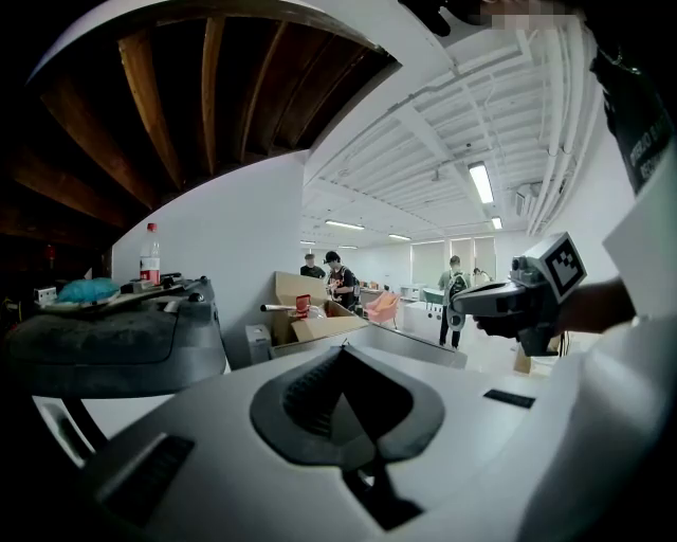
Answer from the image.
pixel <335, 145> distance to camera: 4.4 ft
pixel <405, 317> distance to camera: 12.0 ft
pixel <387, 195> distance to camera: 9.8 ft
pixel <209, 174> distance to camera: 3.2 ft
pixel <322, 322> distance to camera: 3.2 ft
